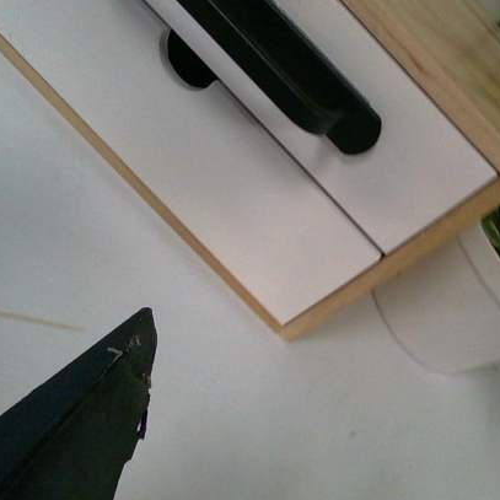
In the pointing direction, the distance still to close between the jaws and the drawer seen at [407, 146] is 16 cm.
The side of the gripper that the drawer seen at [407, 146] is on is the right.
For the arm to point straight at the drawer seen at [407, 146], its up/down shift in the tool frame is 3 cm down.
